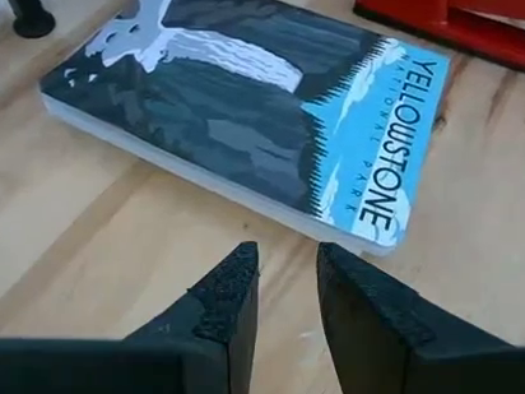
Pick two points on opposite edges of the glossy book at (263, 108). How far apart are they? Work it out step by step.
True size ≈ 21.4 cm
Opposite edges: (78, 48), (422, 160)
Size in the image = sqrt((422 - 78)^2 + (160 - 48)^2) = 362 px
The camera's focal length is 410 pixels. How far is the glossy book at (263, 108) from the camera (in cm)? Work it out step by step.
Distance = focal length * true size / size in the image = 410 * 21.4 / 362 = 24.2 cm
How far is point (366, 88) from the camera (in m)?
0.26
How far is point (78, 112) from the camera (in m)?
0.23
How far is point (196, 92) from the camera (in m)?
0.24
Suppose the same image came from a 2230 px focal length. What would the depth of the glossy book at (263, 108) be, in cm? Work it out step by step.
Distance = focal length * true size / size in the image = 2230 * 21.4 / 362 = 131.8 cm
